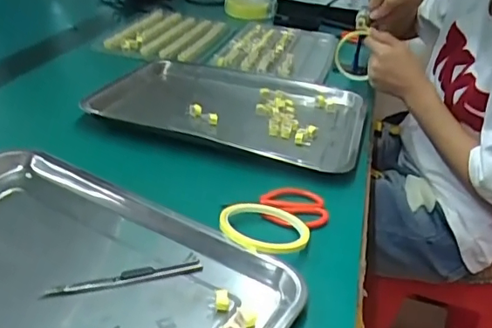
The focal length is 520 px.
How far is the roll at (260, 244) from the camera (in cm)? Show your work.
Edges: (219, 220), (310, 238)
Physical span ≈ 9.5 cm
Span in the image = sqrt((310 - 219)^2 + (238 - 220)^2) = 93 px
Distance = focal length * physical span / span in the image = 520 * 9.5 / 93 = 53.1 cm
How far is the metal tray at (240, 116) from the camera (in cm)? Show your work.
Edges: (81, 101), (357, 156)
Physical span ≈ 43.0 cm
Span in the image = sqrt((357 - 81)^2 + (156 - 101)^2) = 281 px
Distance = focal length * physical span / span in the image = 520 * 43.0 / 281 = 79.6 cm
